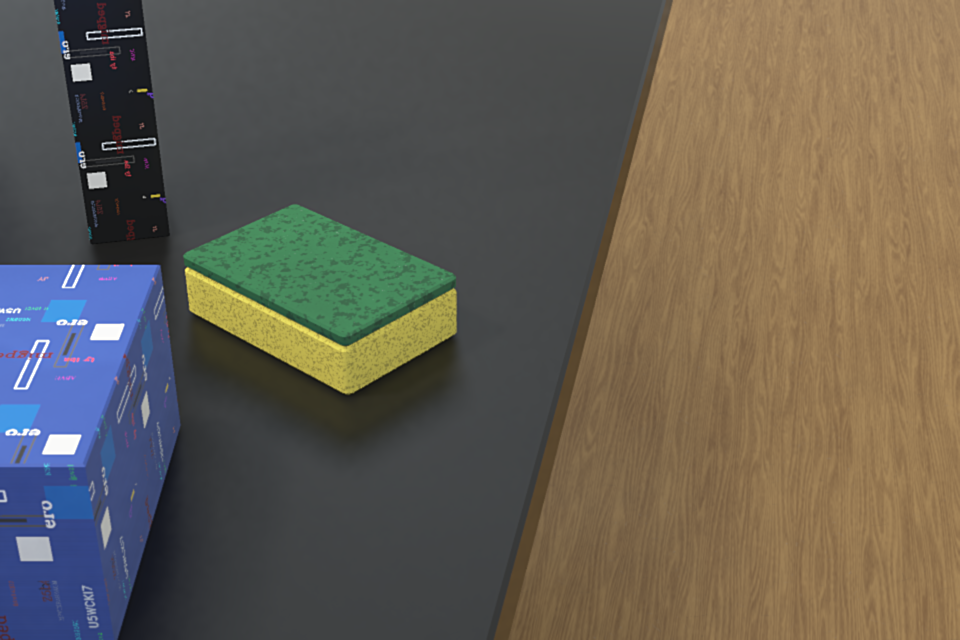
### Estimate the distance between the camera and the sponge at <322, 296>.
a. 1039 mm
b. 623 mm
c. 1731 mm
b. 623 mm

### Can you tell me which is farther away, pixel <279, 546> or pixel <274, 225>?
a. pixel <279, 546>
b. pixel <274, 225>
b. pixel <274, 225>

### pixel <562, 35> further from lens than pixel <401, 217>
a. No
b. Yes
b. Yes

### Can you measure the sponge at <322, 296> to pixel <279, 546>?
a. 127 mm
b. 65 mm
a. 127 mm

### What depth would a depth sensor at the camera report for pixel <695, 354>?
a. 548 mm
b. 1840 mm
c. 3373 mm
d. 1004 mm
b. 1840 mm

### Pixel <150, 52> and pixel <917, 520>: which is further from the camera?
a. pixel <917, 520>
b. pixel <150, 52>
a. pixel <917, 520>

